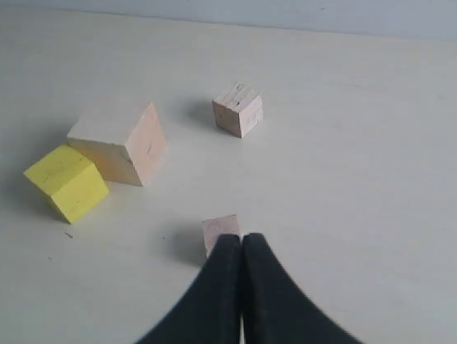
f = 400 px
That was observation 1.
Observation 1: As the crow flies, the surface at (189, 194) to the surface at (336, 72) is 31.1cm.
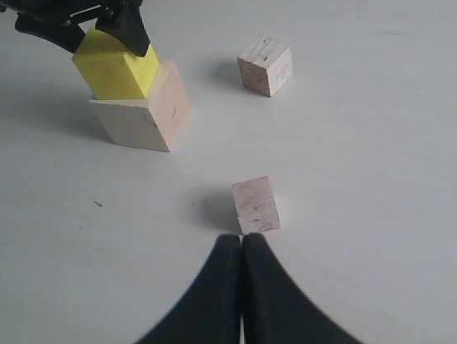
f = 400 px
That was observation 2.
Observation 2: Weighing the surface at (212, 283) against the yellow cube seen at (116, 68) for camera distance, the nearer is the surface at (212, 283).
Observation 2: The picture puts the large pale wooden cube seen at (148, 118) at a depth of 45.4cm.
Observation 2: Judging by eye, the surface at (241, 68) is 51.8cm from the camera.
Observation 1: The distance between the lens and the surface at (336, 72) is 62.8cm.
